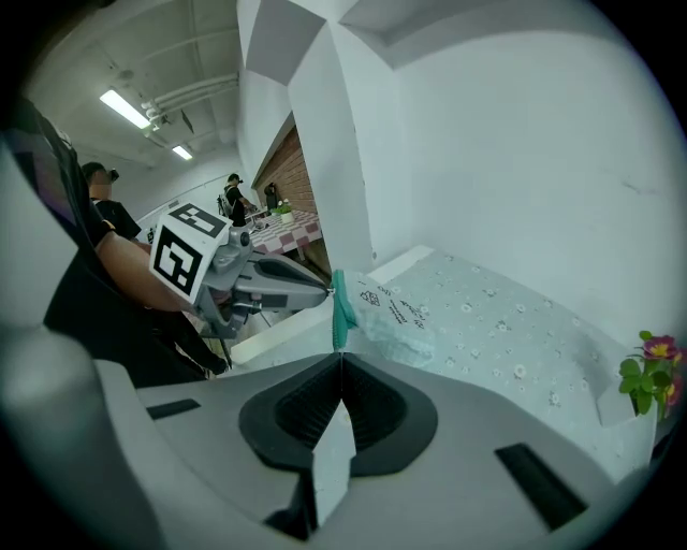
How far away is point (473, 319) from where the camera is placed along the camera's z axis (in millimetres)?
251

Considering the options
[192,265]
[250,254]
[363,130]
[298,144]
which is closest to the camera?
[192,265]

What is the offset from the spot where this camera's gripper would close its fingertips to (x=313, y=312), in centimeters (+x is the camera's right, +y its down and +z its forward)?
(-6.0, 3.4, 24.3)

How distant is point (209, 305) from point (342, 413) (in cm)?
21.2

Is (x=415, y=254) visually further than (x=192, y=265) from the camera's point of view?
Yes

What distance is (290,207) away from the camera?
1199 mm

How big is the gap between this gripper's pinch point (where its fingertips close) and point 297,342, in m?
0.216

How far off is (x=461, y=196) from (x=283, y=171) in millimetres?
1733

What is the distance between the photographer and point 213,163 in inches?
134.75

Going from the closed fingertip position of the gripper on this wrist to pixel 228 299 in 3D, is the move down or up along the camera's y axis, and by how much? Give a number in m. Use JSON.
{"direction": "up", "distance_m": 0.023}

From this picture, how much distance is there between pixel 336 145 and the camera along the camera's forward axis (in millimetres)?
414

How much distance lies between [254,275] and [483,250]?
527mm

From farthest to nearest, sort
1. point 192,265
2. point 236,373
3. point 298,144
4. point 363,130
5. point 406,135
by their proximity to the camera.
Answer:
point 298,144 → point 406,135 → point 363,130 → point 236,373 → point 192,265

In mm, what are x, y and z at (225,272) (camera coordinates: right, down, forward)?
(-121, 0, 145)

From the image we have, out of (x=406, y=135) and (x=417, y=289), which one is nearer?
(x=417, y=289)

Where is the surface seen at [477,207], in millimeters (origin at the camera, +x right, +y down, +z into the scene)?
(347, -169, 336)

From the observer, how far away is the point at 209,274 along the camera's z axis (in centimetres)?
13.4

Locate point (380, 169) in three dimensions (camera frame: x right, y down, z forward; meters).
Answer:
(0.102, -0.289, 0.402)

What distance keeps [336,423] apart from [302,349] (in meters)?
0.139

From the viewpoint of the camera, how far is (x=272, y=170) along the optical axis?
1852 millimetres

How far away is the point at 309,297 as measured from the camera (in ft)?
0.577

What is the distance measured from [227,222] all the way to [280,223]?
1.191 m

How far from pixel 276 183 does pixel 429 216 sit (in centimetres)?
217.2

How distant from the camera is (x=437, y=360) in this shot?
213 millimetres

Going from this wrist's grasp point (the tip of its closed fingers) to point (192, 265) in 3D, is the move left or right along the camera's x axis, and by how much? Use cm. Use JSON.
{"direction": "left", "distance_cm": 12.7}

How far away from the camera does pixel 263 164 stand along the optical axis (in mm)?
1813

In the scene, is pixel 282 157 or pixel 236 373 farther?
pixel 282 157
